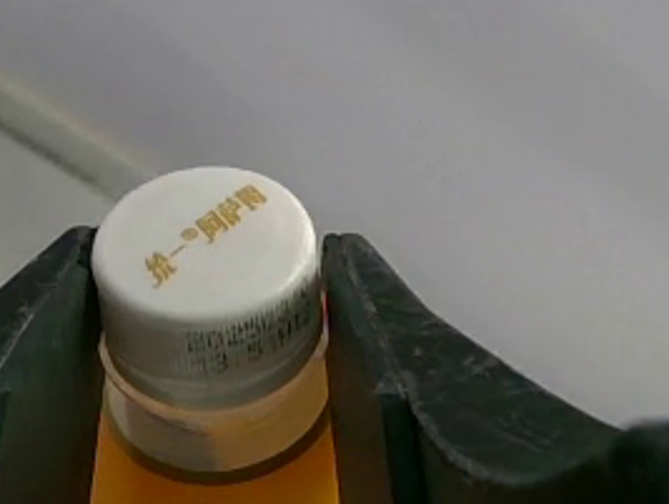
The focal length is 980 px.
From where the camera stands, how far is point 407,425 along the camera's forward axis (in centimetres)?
8.0

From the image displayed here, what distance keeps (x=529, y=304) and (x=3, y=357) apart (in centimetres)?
64.6

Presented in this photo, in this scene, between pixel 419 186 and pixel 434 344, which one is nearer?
pixel 434 344

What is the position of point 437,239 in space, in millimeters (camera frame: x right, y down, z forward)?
(69, -9, 675)

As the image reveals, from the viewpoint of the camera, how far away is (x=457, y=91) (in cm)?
55.8

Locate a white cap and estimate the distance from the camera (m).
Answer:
(206, 241), 0.129 m

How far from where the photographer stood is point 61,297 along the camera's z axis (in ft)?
0.373

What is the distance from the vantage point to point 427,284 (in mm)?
720

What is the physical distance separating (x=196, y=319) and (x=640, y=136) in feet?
1.599

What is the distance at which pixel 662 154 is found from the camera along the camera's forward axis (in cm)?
57.3

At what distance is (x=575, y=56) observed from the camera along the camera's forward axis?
52.3cm

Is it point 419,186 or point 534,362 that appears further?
point 534,362

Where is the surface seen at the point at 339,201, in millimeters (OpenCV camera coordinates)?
(3, -34, 661)

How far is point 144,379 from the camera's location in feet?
0.423

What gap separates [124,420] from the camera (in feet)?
0.452

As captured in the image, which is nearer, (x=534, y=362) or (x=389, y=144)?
(x=389, y=144)

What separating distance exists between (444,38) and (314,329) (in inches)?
16.46

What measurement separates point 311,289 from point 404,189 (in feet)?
1.682
